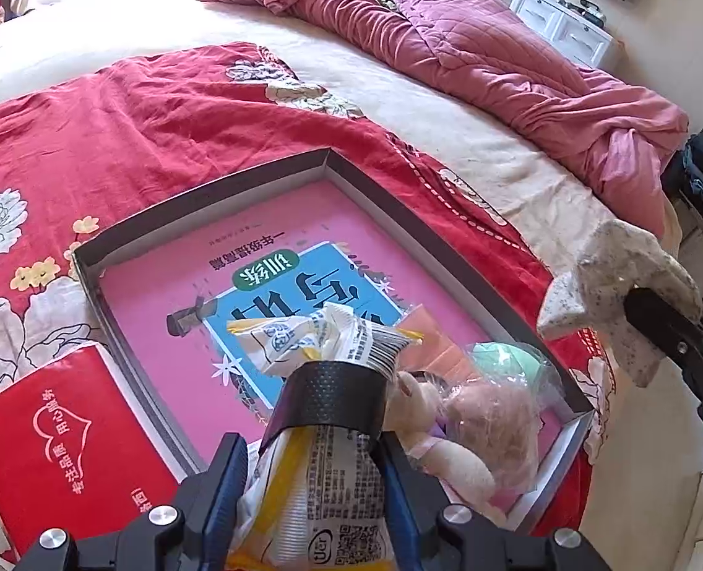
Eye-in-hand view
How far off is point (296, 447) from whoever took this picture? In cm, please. The depth is 9.0 cm.
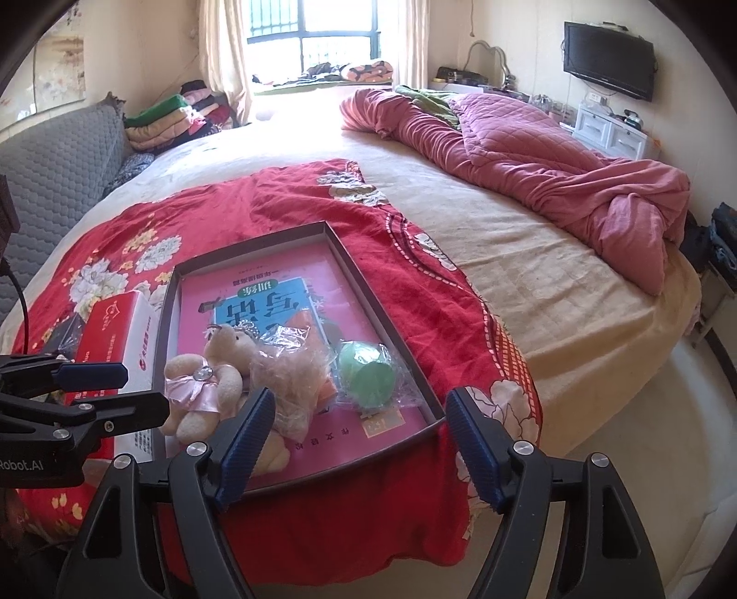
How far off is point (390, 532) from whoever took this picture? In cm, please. The depth is 16.7 cm.
